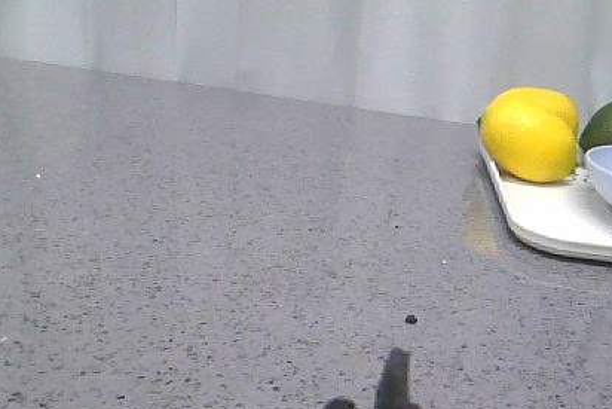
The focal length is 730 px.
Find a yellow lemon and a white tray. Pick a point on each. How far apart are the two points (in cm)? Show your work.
Yellow lemon: pixel (532, 143), depth ≈ 54.5 cm
White tray: pixel (562, 217), depth ≈ 50.2 cm
Difference in the image plane ≈ 6.1 cm
Depth difference = 54.5 - 50.2 = 4.3 cm
Straight-line distance = sqrt(difference in the image plane^2 + depth difference^2) = sqrt(6.1^2 + 4.3^2) = 7.5 cm
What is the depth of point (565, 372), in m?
0.314
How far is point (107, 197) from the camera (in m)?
0.434
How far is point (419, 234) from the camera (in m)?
0.447
